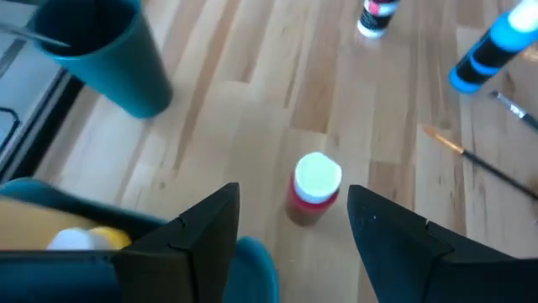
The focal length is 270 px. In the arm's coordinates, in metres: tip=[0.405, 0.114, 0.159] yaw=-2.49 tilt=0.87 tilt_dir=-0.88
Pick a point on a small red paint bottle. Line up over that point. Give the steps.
Small red paint bottle: at (313, 193)
Where the gripper would land: (291, 257)
Error right in the image ≈ 0.013 m
Error up in the image ≈ 0.018 m
Image right, in the arm's axes = (cos(yaw), sin(yaw)) = (cos(-2.49), sin(-2.49)) = (-0.795, -0.606)
Image up, in the arm's axes = (-sin(yaw), cos(yaw)) = (0.606, -0.795)
Move = error right · image right + error up · image up = 0.013 · (-0.795, -0.606) + 0.018 · (0.606, -0.795) = (0.001, -0.022) m
Goal = tip + move = (0.405, 0.114) + (0.001, -0.022) = (0.406, 0.092) m
Distance to move = √(0.001² + (-0.022)²) = 0.022 m
Lined up before the move (within 0.02 m)? 0.022 ≥ 0.02, so no
